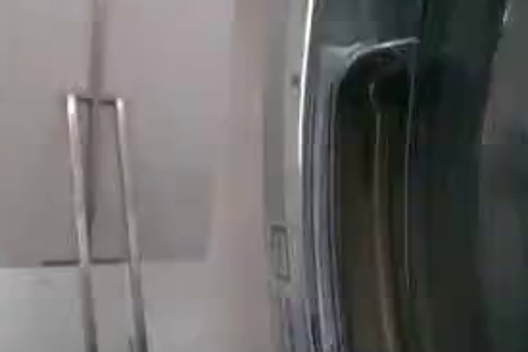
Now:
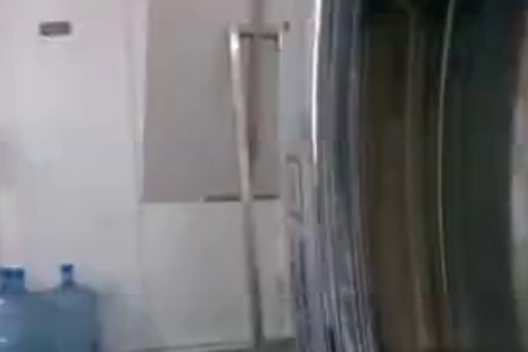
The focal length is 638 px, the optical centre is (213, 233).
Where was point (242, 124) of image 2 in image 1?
[82, 186]
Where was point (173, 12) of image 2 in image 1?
[9, 72]
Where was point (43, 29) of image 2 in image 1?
out of view
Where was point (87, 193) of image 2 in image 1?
out of view
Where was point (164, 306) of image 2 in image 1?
out of view
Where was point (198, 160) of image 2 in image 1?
[35, 223]
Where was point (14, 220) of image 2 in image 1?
out of view
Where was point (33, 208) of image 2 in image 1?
out of view
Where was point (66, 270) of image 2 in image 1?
out of view
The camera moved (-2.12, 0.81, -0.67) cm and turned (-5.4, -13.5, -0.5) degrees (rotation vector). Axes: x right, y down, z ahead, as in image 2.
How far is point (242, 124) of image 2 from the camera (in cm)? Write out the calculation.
Match in image 1: (82, 186)
Lens distortion: small
Corrected for the turn = (82, 186) rotated by (5.4, 13.5, 0.5) degrees = (234, 126)
Disparity in x = 234 − 242 = -8 px, too small to triangulate
Depth by eye ≈ 150.2 cm
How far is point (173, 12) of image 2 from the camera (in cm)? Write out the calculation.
Match in image 1: (9, 72)
Lens distortion: small
Corrected for the turn = (9, 72) rotated by (5.4, 13.5, 0.5) degrees = (164, 14)
Disparity in x = 164 − 173 = -9 px, too small to triangulate
Depth by eye ≈ 137.7 cm
